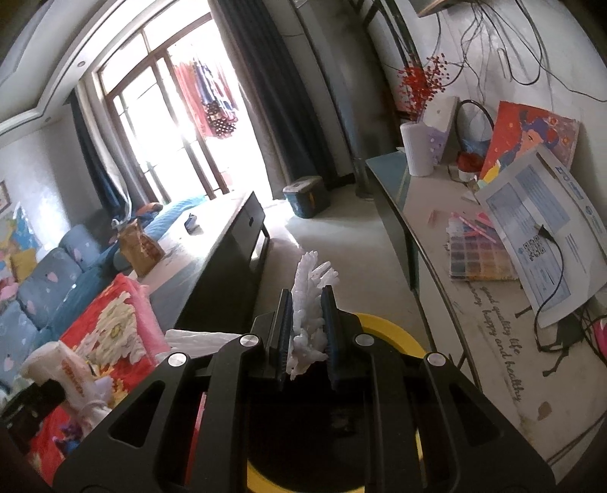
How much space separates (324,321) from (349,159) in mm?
1952

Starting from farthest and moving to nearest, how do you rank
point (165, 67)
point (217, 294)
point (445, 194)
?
point (165, 67), point (217, 294), point (445, 194)

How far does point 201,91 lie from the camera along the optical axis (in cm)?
209.7

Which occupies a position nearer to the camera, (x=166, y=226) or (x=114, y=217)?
(x=166, y=226)

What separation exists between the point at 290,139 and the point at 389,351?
189.7cm

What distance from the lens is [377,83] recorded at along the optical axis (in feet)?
4.254

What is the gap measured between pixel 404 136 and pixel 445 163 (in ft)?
0.687

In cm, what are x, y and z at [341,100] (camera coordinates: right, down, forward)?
(25.7, -96.6, 137.8)

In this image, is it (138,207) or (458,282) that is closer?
(458,282)

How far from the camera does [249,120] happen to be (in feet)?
5.607

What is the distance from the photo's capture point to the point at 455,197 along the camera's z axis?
1.856ft

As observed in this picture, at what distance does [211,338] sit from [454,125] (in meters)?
0.978

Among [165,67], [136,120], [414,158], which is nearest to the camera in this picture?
[414,158]

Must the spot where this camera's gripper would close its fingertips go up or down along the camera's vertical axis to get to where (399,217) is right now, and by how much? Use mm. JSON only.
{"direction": "up", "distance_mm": 106}

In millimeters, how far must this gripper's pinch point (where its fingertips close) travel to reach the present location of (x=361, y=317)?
194

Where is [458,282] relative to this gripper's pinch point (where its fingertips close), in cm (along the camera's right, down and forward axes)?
(28.1, 3.8, 22.5)

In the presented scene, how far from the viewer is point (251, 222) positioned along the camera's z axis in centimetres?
141.7

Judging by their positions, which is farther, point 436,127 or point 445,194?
point 436,127

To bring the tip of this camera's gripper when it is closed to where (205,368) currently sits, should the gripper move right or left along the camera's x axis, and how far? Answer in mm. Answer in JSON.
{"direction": "left", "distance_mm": 36}

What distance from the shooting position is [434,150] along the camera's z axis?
29.50 inches

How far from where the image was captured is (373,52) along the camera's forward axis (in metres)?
1.195

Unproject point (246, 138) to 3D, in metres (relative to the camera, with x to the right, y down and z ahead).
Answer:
(-0.691, -1.243, 2.564)

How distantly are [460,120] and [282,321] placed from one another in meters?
0.931

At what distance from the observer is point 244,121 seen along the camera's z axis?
2492 millimetres

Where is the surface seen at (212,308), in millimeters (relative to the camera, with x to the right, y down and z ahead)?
(-333, 245, 784)

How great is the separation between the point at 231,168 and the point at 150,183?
3.462ft

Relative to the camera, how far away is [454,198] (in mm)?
562
